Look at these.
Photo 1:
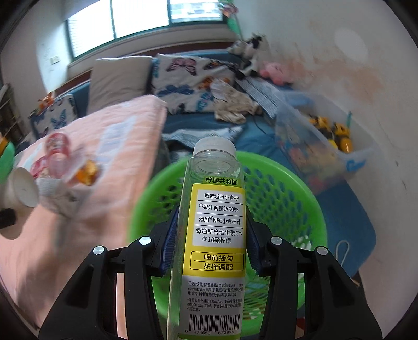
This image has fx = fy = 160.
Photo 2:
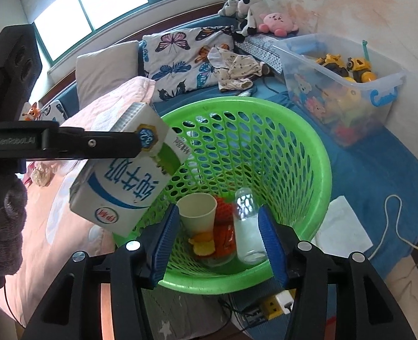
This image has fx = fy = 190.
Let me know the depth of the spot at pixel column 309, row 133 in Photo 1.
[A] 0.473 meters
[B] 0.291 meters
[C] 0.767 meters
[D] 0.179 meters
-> A
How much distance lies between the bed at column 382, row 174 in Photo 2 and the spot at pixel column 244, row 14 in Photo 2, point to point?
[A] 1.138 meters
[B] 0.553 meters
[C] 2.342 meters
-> A
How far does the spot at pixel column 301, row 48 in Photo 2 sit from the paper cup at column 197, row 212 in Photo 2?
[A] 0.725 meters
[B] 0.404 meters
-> A
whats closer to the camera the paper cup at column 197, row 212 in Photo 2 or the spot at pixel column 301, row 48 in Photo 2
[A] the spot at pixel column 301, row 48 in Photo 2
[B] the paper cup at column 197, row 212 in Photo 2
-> B
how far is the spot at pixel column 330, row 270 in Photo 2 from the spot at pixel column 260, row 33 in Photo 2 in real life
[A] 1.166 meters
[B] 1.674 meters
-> A
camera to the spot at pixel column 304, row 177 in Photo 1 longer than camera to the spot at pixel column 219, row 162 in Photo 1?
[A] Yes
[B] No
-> A
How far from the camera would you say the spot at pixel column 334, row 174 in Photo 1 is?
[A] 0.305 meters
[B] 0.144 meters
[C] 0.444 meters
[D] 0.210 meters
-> C
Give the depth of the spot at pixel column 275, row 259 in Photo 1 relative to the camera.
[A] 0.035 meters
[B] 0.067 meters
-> B
